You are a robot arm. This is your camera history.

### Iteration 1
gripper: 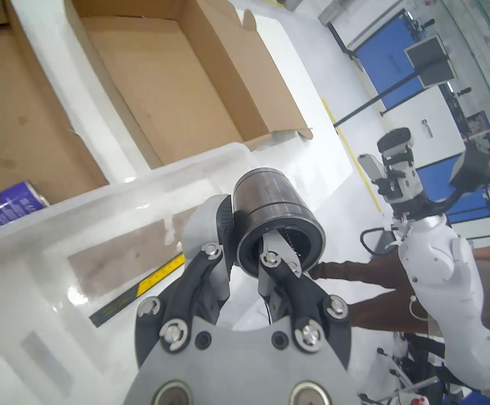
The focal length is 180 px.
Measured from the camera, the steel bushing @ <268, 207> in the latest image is 4.4in away.
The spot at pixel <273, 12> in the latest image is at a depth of 86.0in.

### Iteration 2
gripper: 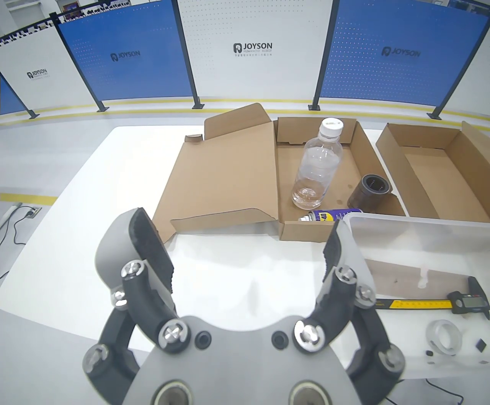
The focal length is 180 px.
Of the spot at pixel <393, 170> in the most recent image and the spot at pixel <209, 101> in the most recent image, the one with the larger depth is the spot at pixel <209, 101> in the most recent image.
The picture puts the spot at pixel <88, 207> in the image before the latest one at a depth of 6.1in.
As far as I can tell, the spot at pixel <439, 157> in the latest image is 18.1in from the camera.
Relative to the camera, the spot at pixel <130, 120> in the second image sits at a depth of 90.6in.
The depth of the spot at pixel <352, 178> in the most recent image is 17.1in.
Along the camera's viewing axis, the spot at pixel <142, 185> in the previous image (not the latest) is 7.0in out.
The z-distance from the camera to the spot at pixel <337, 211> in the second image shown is 13.2in.
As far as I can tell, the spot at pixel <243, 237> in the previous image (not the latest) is 4.3in from the camera.
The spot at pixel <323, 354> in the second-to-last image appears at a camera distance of 2.2in.
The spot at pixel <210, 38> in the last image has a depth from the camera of 70.6in.
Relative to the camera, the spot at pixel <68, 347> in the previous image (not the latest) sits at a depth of 7.2in.
